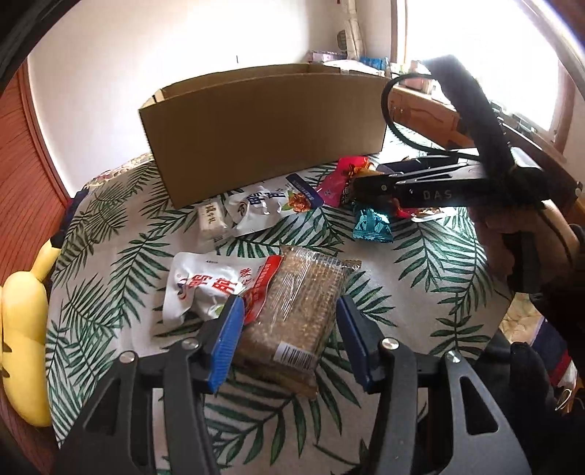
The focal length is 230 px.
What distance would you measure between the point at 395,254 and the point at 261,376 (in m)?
0.142

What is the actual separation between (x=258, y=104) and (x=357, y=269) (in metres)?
0.173

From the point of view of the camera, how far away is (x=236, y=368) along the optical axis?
0.396 feet

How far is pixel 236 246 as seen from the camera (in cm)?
18.8

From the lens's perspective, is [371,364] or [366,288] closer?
[371,364]

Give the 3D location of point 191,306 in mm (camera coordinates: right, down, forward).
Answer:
(-68, 44, 138)

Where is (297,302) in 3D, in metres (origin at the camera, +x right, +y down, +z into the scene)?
(0.004, 0.035, 0.130)

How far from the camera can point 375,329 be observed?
86 millimetres

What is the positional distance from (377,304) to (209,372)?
0.123m

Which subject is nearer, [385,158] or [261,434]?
[261,434]

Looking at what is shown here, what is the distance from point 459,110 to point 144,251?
0.284m

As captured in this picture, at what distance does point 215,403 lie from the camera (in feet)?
0.341

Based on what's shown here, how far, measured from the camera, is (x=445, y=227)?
0.199 meters

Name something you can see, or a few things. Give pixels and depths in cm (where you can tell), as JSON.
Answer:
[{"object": "leaf-print table", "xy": [421, 292], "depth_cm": 15.2}, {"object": "clear cracker pack", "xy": [296, 311]}, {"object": "white-red pouch", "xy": [205, 285], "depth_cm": 14.3}]

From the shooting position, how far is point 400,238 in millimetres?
190

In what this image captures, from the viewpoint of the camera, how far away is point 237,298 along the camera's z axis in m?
0.110

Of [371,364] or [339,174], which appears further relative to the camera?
[339,174]

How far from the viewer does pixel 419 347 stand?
12.3 cm
